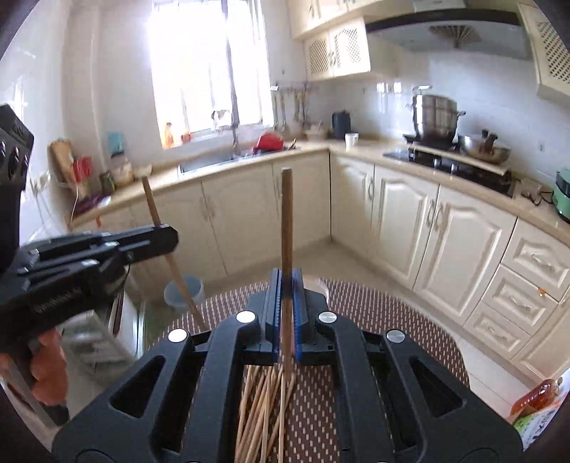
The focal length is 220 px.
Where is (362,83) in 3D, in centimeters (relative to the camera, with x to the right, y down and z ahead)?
(67.2, -121.3, 160.1)

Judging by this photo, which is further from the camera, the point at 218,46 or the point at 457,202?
the point at 218,46

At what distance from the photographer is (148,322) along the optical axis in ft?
2.717

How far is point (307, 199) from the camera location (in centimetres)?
153.8

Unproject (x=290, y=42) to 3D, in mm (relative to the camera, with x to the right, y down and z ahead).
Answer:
(34, -1632, 1539)

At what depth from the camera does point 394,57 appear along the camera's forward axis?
46.74 inches

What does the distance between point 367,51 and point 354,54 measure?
0.137m

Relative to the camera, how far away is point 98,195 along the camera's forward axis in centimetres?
103.3

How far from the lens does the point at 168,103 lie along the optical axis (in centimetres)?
139.5

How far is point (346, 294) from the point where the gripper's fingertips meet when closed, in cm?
34.0

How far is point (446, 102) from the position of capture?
81.1cm

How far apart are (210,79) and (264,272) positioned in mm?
1615

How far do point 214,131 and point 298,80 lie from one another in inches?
35.39

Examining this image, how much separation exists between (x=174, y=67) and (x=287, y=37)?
104.2 centimetres

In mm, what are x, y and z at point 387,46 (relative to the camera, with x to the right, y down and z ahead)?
(747, -1284, 1125)

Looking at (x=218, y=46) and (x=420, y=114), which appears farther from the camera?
(x=218, y=46)

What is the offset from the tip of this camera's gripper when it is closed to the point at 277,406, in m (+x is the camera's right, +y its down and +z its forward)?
(-0.014, 0.235, 0.104)

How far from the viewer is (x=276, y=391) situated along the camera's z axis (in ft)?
0.837

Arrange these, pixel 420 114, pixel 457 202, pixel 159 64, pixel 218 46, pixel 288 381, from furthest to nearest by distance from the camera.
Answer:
pixel 218 46 → pixel 159 64 → pixel 420 114 → pixel 457 202 → pixel 288 381

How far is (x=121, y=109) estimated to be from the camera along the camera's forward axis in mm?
1120

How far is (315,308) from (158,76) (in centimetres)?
191.2

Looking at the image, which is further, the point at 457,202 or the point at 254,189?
the point at 254,189

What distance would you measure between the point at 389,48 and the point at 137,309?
2310 millimetres

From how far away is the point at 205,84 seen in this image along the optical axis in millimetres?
1478

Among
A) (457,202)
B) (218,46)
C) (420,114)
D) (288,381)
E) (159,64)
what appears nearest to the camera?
(288,381)

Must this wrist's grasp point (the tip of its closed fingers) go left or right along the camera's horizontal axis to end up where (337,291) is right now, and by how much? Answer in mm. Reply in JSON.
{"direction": "right", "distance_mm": 105}

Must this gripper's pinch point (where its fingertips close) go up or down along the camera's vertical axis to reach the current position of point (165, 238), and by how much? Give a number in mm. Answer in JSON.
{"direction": "up", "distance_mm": 23}
